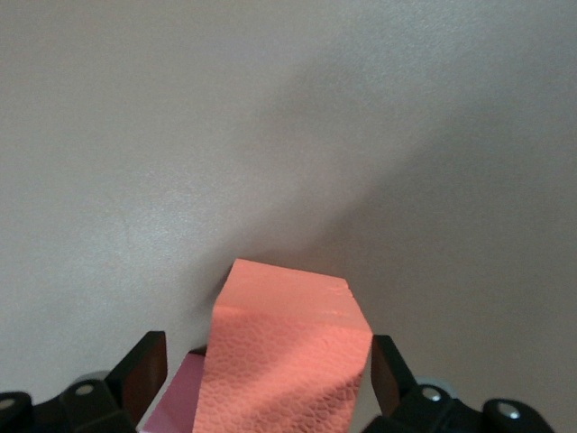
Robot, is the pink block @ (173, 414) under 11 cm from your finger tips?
yes
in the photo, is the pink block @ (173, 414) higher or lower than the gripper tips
lower
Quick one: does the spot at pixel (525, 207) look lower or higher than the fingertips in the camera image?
higher
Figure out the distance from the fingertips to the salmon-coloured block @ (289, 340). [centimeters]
4.1
